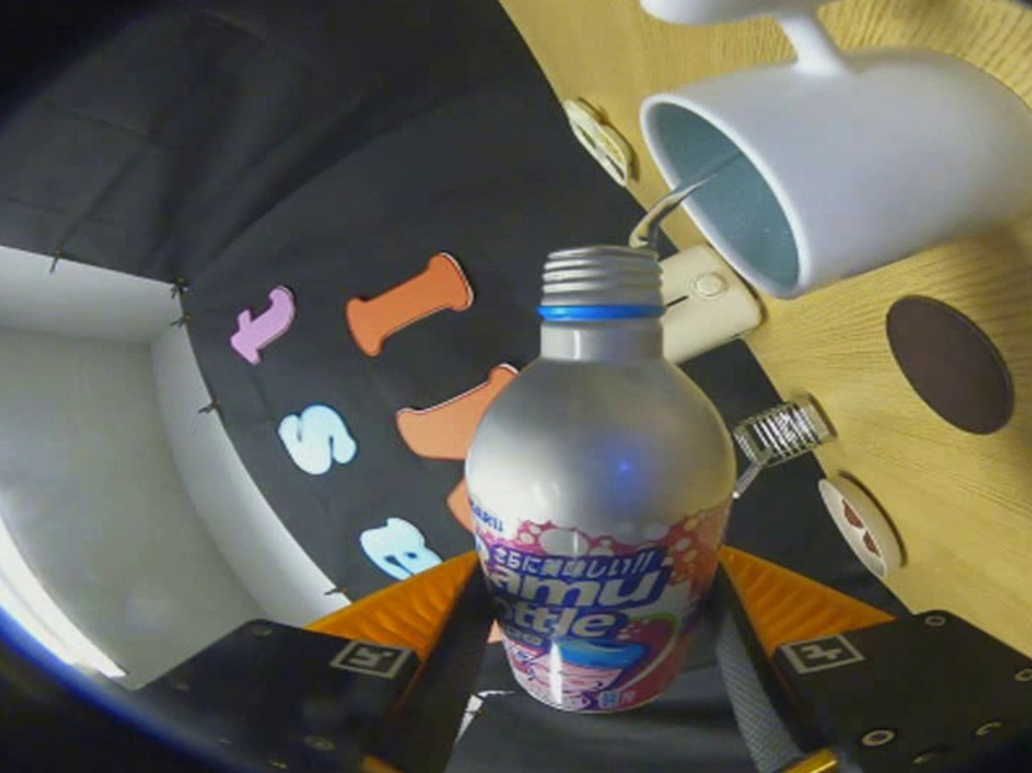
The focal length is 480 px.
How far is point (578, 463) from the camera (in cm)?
9.3
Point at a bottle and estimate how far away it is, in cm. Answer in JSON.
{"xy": [600, 455], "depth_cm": 9.4}
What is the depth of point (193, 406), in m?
1.146
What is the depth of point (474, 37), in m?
0.639
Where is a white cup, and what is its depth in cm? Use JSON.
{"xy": [885, 151], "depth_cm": 8.0}
